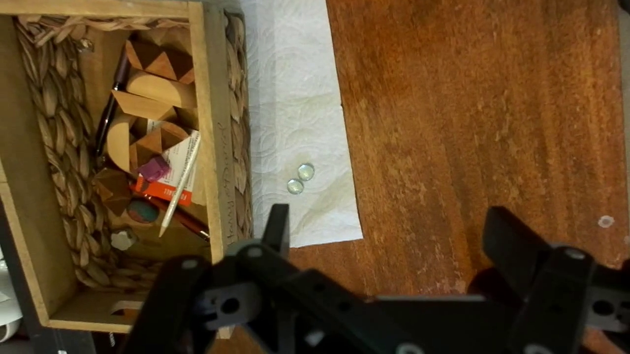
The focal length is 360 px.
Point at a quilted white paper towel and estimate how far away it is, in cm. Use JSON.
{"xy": [298, 127], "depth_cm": 39.0}
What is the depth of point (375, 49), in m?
0.356
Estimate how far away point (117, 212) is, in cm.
41.0
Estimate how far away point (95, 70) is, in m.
0.381
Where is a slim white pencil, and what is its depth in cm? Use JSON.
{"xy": [189, 165], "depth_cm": 39.7}
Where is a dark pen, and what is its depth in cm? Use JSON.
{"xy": [121, 77], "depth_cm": 36.5}
